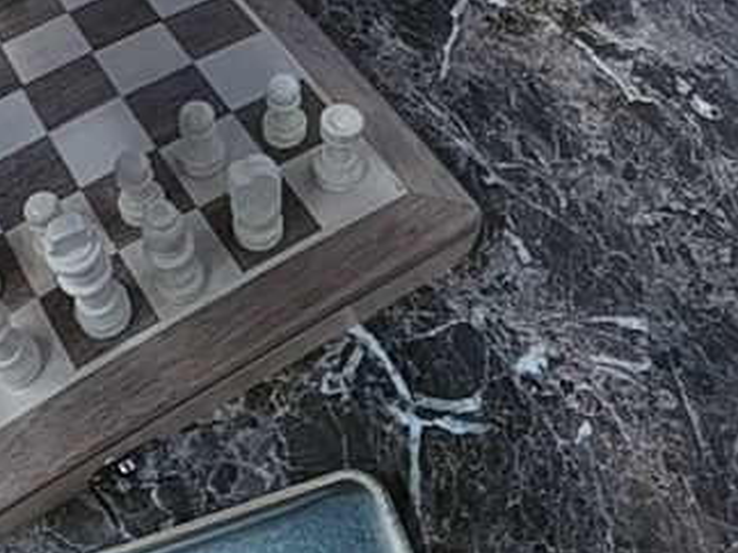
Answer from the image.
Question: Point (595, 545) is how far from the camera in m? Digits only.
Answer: 0.242

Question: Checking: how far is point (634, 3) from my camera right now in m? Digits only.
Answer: 0.371

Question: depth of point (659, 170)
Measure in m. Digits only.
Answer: 0.320

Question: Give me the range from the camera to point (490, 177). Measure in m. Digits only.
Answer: 0.308

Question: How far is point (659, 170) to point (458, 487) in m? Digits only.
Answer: 0.166

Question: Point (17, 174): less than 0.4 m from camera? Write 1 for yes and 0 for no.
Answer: 1

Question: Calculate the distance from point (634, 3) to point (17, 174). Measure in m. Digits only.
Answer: 0.301

